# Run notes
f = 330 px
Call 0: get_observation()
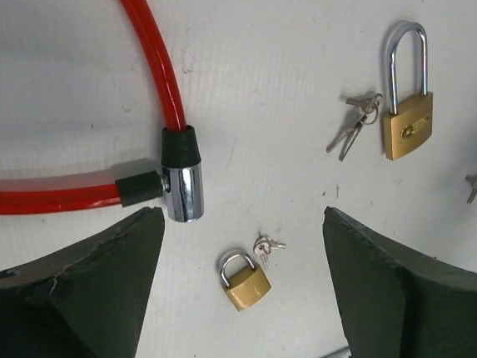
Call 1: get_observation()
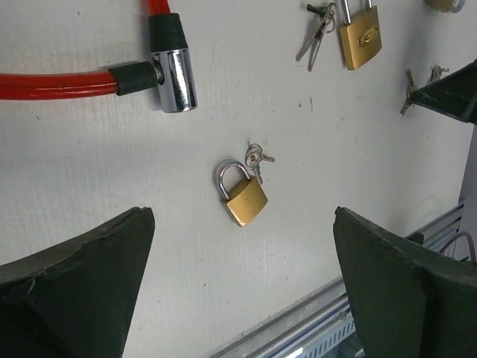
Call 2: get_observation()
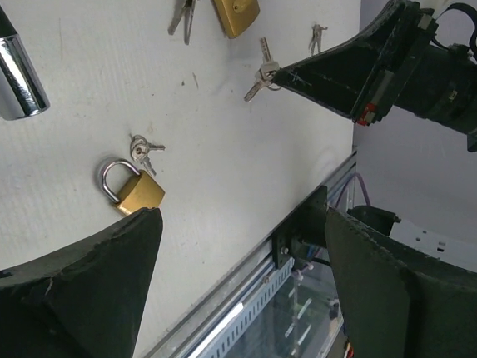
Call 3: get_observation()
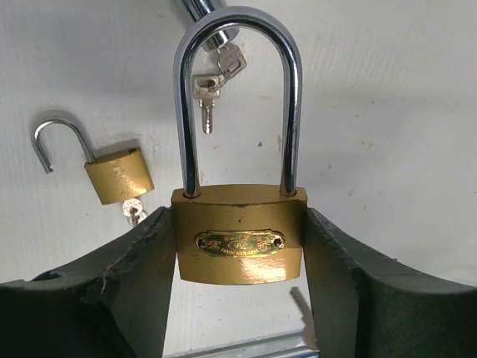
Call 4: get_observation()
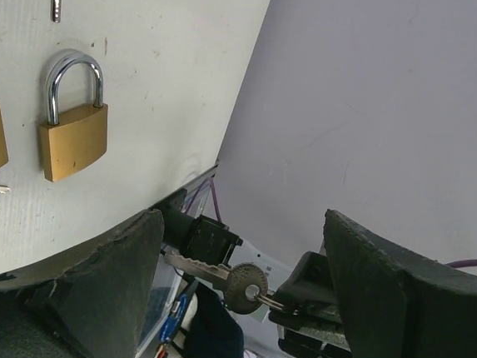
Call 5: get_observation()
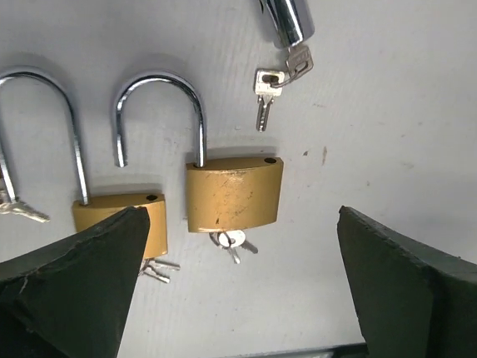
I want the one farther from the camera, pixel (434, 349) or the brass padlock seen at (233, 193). The brass padlock seen at (233, 193).
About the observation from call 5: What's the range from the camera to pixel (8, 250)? ~21.4 cm.
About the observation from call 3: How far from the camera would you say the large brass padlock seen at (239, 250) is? ~14.0 cm.
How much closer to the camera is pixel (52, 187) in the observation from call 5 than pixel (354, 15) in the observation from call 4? 48.3 cm.
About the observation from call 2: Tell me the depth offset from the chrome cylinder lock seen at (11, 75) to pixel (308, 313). ~53.2 cm.
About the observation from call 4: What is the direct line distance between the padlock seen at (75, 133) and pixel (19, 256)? ~12.3 cm.
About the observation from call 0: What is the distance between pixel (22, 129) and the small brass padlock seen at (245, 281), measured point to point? ~19.5 cm.
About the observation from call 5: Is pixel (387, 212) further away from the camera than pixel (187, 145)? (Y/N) Y.
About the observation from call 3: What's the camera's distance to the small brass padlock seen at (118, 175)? ~21.2 cm.
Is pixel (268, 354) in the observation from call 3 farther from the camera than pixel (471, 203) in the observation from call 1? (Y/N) N.
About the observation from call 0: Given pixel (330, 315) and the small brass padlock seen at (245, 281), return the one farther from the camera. Pixel (330, 315).
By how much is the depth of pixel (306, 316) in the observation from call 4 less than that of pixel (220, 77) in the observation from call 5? 6.7 cm.
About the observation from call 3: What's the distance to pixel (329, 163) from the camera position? ~28.1 cm.
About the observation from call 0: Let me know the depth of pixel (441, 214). ~41.3 cm.
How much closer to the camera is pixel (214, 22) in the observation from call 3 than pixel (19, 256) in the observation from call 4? 17.8 cm.
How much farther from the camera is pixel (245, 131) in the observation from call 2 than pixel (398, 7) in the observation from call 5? 17.3 cm.
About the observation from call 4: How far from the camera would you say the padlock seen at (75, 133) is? ~26.4 cm.
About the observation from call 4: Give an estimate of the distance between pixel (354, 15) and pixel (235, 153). ~41.3 cm.
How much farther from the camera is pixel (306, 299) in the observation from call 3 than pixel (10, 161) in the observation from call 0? 18.9 cm.
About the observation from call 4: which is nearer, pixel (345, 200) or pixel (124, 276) Pixel (124, 276).
